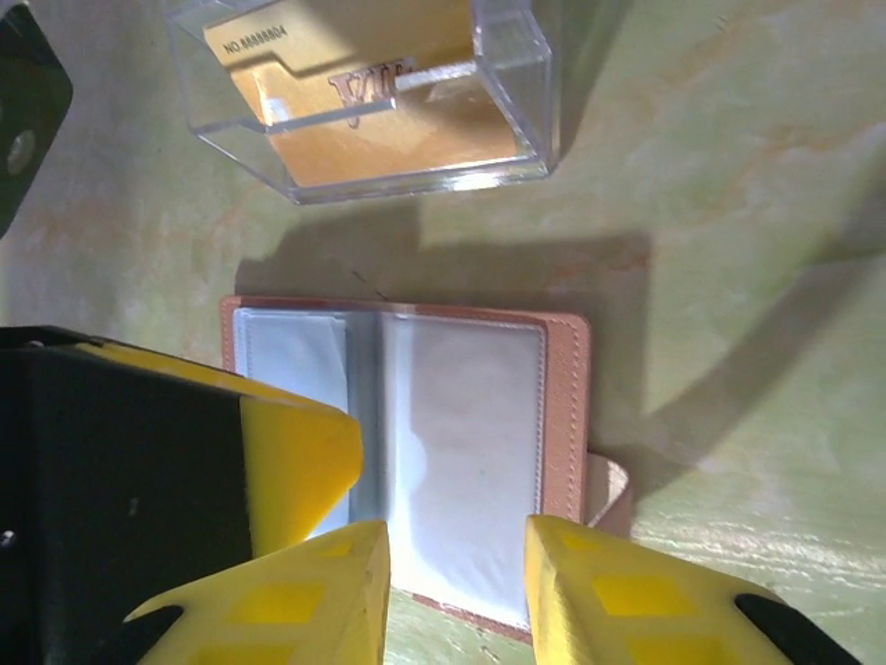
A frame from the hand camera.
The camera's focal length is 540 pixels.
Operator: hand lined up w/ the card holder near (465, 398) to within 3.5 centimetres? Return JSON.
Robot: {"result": true}
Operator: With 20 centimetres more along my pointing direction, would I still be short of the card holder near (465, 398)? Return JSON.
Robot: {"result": false}
